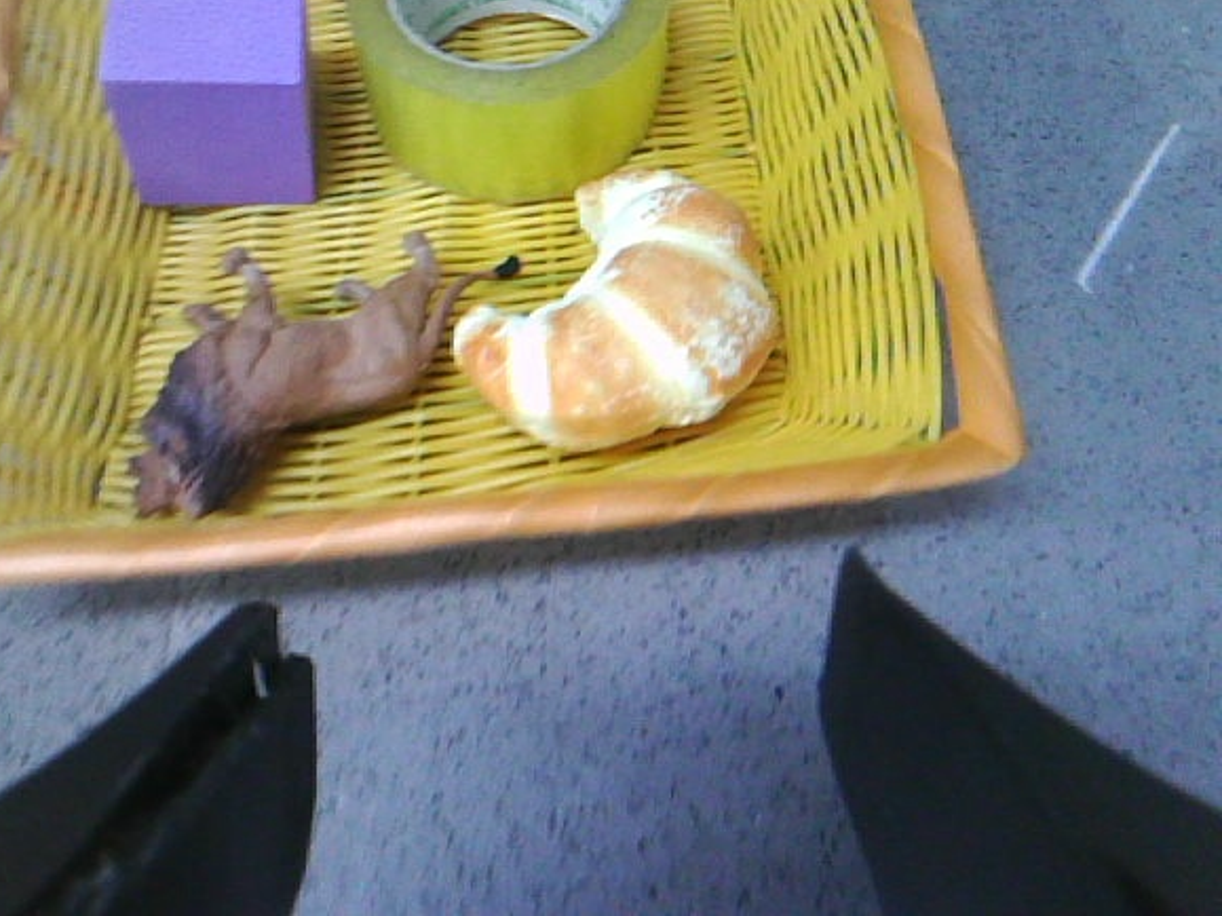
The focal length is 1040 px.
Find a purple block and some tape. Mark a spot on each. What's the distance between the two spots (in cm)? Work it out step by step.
Purple block: pixel (205, 24), depth ≈ 32.9 cm
Tape: pixel (488, 129), depth ≈ 33.6 cm
Offset in the image plane ≈ 9.4 cm
Depth offset = 33.6 - 32.9 = 0.7 cm
Straight-line distance = √(offset in the image plane² + depth offset²) = √(9.4² + 0.7²) = 9.4 cm
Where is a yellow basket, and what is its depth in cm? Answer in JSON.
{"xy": [36, 326], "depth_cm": 31.2}
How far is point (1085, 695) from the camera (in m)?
0.285
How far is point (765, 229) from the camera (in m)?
0.355
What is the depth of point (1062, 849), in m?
0.066
